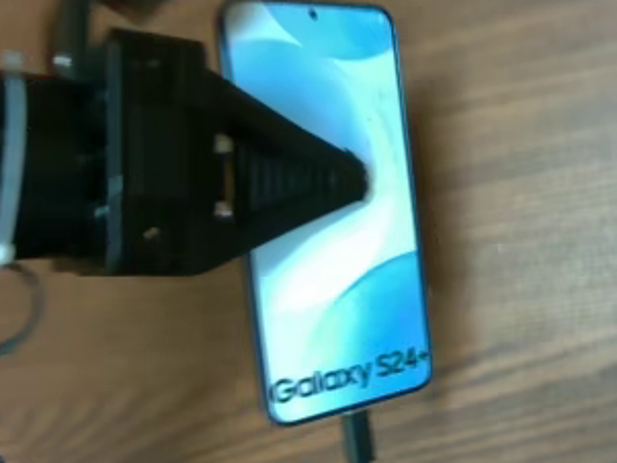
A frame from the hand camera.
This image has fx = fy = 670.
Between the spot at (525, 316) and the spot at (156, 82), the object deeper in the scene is the spot at (525, 316).
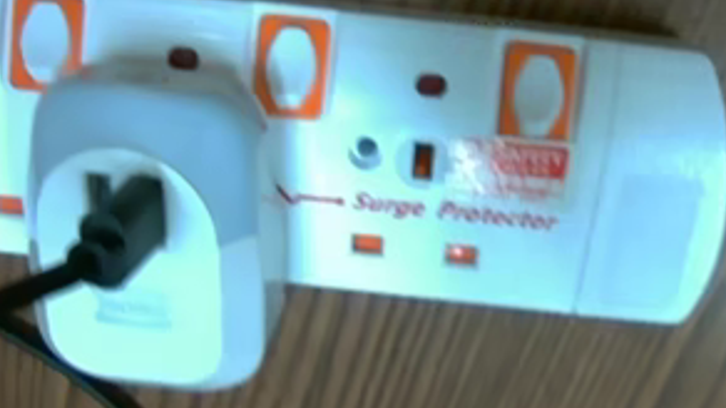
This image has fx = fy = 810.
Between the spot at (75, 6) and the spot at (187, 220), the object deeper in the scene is the spot at (75, 6).
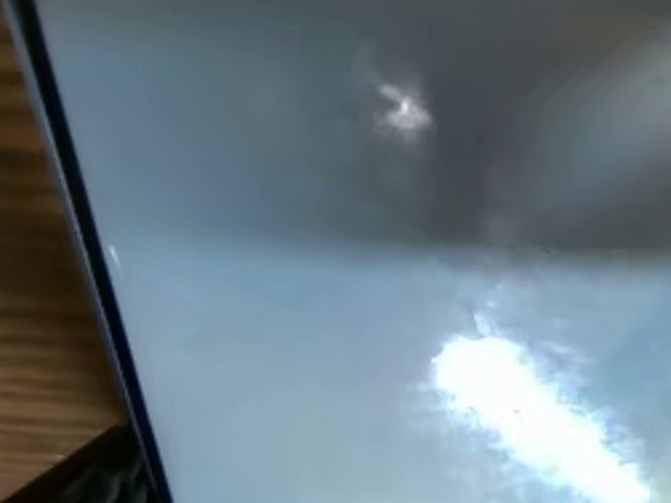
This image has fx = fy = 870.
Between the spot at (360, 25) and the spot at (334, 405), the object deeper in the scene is the spot at (334, 405).
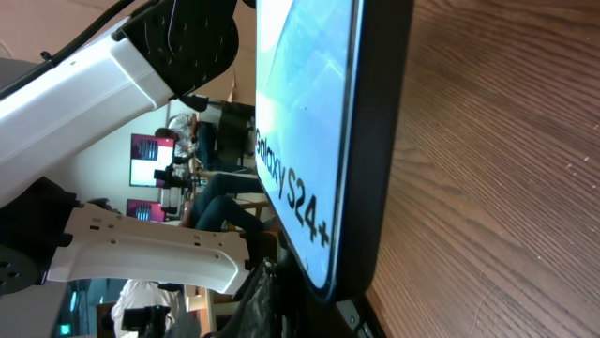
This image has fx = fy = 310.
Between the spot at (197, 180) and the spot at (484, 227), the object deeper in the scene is the spot at (197, 180).
